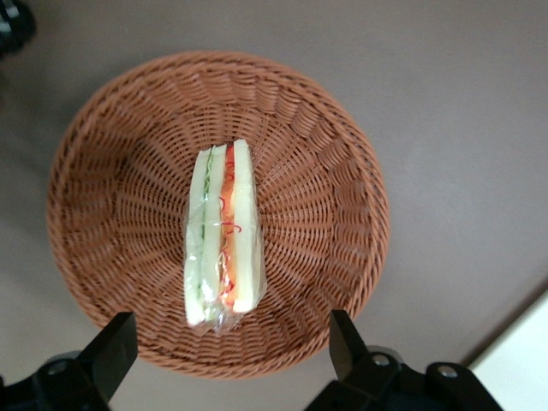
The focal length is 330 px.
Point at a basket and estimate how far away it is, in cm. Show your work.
Pixel: (325, 154)
Edge pixels: (47, 215), (389, 215)
Span in the image = 389 - 47 = 342 px
Actual span: about 29.3 cm
Distance = focal length * actual span / span in the image = 330 * 29.3 / 342 = 28.3 cm
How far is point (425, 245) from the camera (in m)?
0.35
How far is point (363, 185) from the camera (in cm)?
27.9
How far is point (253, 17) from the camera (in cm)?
29.7
